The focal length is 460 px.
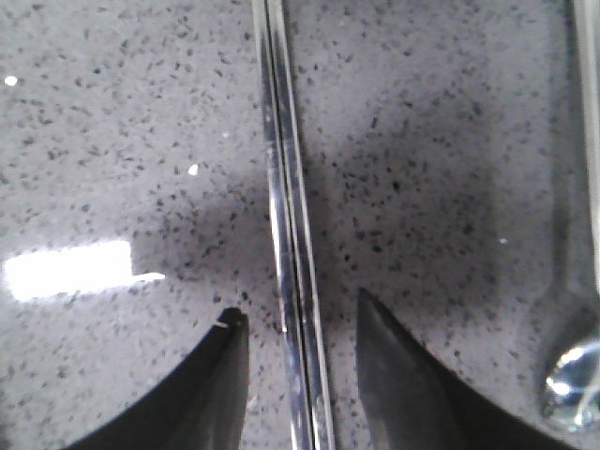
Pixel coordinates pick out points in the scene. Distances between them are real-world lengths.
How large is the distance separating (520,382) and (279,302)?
0.09 metres

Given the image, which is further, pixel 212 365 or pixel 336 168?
pixel 336 168

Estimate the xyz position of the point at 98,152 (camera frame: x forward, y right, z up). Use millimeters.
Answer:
(136, -58, 18)

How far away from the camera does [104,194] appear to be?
0.455 feet

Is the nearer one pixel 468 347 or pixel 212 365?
pixel 212 365

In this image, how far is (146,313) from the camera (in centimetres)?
14.6

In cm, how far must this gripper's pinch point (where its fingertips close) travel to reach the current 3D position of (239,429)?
2.7

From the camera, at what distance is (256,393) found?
153mm

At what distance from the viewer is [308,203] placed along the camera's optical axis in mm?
143

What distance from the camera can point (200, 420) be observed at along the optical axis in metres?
0.07

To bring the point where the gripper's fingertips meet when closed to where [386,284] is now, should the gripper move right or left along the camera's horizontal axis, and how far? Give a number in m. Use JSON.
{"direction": "right", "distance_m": 0.026}

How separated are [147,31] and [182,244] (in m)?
0.06

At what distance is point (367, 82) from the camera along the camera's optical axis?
13.7cm

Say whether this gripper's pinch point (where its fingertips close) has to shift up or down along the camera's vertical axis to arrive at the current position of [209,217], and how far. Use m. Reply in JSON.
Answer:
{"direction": "up", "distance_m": 0.031}

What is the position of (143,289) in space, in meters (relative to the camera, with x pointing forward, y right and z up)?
(0.144, -0.048, -0.023)

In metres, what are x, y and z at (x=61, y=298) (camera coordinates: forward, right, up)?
(0.143, -0.072, -0.026)

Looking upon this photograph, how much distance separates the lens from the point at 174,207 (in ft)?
0.46

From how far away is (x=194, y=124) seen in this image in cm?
13.7

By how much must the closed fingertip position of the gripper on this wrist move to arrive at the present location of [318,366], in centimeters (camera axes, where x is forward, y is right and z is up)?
(3.5, 0.4, -1.8)

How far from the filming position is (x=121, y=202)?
0.14 metres

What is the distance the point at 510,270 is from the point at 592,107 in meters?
0.06

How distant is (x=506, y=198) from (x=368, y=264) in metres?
0.05

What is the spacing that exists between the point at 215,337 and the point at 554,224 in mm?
114

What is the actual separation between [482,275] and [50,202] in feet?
0.45
